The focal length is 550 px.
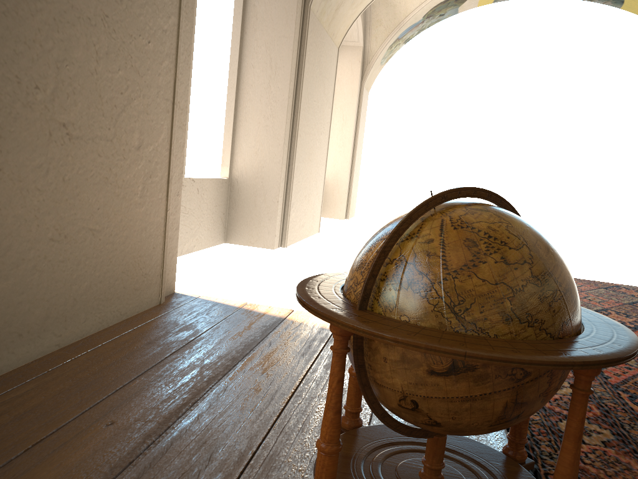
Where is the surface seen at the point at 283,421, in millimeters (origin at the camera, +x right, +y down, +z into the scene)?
(-203, 983, 3184)

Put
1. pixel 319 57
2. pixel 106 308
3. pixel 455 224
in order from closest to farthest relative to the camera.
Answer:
1. pixel 455 224
2. pixel 106 308
3. pixel 319 57

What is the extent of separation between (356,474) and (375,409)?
40 centimetres

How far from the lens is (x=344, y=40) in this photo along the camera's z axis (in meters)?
16.5

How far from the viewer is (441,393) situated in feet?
5.98

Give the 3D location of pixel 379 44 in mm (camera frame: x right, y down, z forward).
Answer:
(1818, -6157, 16531)

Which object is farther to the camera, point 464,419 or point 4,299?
point 4,299

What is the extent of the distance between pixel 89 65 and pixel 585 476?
3.98 meters

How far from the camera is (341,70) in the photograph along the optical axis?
54.9ft

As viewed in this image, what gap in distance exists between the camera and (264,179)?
9.51 meters

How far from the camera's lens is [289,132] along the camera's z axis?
961 centimetres

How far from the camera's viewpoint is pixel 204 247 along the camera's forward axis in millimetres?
8888

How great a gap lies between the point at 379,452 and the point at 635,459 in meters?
1.68

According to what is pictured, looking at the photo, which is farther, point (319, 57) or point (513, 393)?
point (319, 57)

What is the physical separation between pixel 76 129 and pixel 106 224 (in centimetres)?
81

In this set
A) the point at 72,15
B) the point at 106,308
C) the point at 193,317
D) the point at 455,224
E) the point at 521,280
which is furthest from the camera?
the point at 193,317

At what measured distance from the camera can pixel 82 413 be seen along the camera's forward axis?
9.88ft

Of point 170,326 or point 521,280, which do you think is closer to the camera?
point 521,280

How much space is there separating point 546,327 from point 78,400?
102 inches

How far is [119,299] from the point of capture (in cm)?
464

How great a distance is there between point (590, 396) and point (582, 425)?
2.60m

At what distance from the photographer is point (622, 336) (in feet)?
6.33

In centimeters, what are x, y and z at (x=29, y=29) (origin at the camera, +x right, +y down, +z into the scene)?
(-170, -130, 325)
